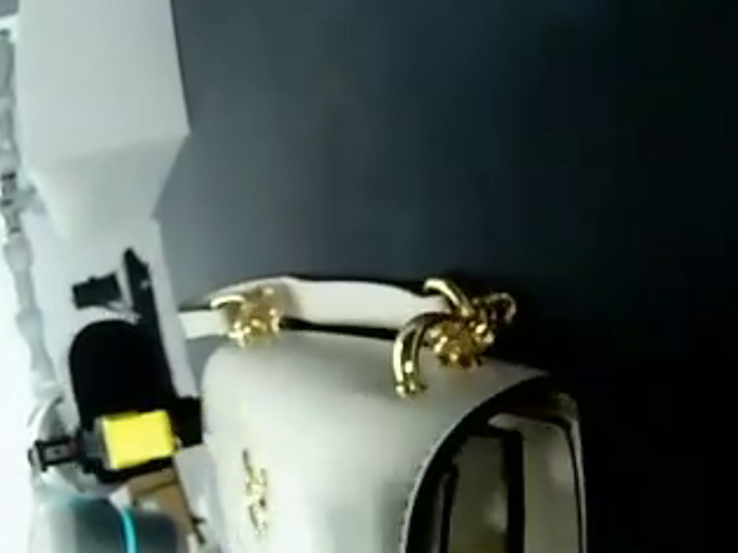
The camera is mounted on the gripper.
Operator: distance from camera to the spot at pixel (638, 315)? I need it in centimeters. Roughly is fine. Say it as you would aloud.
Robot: nine centimetres
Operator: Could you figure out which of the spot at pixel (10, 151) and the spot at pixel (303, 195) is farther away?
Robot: the spot at pixel (10, 151)
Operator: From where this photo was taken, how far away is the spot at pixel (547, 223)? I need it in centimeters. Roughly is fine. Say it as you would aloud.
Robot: eleven centimetres
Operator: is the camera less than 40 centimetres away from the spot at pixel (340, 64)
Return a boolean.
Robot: true
